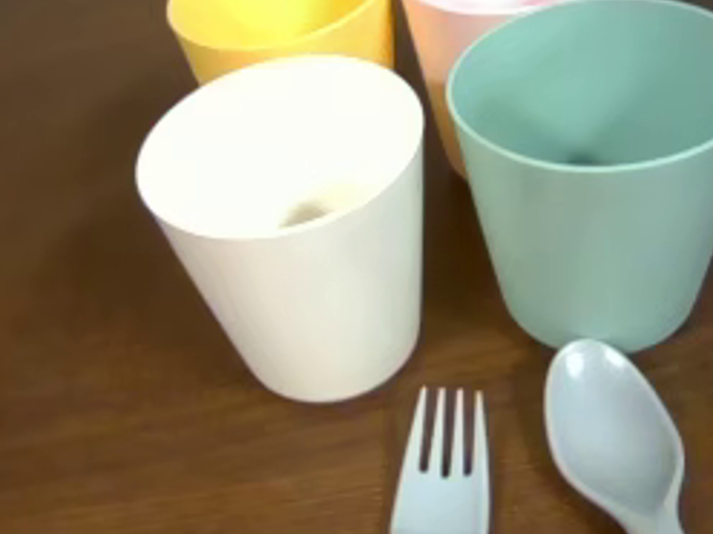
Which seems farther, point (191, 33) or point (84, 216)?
point (84, 216)

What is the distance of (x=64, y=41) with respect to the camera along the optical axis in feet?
1.60

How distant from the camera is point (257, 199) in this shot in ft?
0.96

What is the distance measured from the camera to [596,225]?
0.759ft

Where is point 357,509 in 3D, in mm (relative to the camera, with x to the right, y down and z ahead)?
(0, 68, 262)

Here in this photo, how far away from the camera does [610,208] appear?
0.23 m

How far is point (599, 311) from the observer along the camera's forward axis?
0.854 ft

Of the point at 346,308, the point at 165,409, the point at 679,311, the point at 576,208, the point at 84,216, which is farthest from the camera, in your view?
the point at 84,216

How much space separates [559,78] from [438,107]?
0.06 m

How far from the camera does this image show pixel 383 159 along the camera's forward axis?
0.895 ft

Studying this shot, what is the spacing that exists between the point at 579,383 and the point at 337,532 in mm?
78

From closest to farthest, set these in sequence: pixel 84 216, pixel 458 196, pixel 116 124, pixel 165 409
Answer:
1. pixel 165 409
2. pixel 458 196
3. pixel 84 216
4. pixel 116 124

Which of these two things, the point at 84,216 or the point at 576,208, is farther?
the point at 84,216

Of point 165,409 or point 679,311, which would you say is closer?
point 679,311

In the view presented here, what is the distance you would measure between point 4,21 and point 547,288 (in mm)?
392

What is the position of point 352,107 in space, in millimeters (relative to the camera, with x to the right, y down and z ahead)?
(-2, -47, 274)

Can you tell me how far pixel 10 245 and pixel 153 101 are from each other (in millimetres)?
100

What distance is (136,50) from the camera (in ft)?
1.53

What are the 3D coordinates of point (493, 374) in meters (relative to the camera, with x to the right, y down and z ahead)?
(0.041, 0.033, 0.285)

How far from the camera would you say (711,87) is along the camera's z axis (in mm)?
252

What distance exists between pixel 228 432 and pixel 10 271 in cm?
13.1

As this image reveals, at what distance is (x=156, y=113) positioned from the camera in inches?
16.62

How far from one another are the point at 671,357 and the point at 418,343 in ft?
0.25
